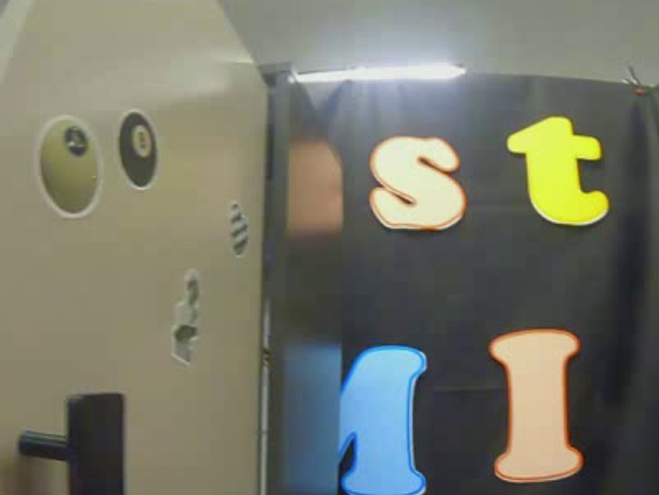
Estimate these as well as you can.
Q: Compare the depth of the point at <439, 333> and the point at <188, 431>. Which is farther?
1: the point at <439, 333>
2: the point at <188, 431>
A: 1
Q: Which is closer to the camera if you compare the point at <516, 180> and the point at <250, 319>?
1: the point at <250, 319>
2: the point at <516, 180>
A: 1
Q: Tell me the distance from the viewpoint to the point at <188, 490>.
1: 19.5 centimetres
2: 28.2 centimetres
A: 2
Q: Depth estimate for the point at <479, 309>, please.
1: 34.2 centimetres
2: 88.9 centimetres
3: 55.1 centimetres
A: 2
